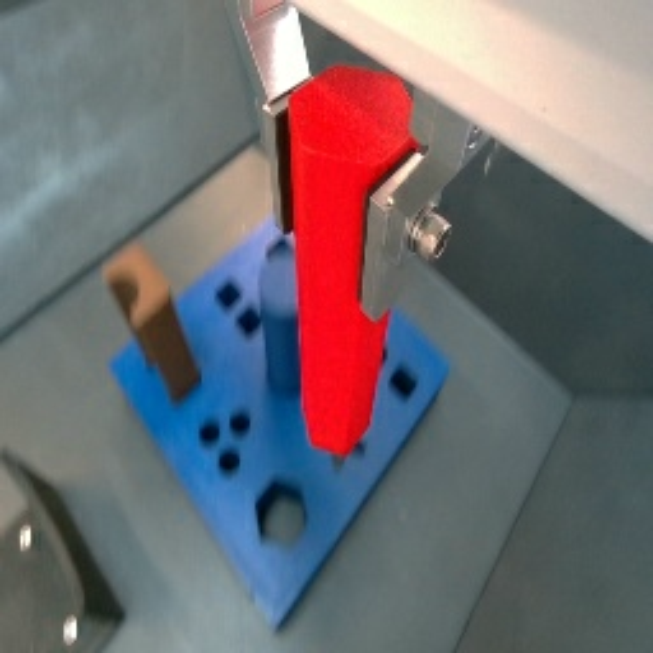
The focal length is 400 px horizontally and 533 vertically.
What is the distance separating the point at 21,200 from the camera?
429mm

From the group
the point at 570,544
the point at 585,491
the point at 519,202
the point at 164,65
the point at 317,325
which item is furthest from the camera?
the point at 164,65

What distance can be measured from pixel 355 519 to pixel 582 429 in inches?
9.25

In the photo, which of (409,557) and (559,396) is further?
(559,396)

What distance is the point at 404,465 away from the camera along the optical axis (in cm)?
38.9

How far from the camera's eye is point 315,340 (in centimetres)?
16.7

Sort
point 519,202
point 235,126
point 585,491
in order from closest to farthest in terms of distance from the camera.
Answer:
point 585,491, point 519,202, point 235,126

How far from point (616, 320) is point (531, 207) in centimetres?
10.7

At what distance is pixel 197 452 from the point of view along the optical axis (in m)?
0.34

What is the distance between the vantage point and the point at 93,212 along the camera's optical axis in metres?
0.47

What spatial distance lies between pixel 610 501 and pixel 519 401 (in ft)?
0.36

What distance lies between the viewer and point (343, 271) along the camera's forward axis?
13.8 cm

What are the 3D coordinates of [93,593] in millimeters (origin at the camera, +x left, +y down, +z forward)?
(167, 148, 292)

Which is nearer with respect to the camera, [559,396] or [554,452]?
[554,452]

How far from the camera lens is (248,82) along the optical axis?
56.2 cm

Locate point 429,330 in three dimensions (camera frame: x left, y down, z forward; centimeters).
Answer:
(-12.6, 0.3, 45.2)

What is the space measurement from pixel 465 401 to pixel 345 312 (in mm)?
311

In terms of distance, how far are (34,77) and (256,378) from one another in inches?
14.04

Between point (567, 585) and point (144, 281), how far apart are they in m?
0.36

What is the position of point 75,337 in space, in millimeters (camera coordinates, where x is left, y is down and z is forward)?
(266, 10, 431)

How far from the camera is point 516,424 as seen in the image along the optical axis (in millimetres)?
410

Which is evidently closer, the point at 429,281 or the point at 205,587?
the point at 205,587

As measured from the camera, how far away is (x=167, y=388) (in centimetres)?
33.7
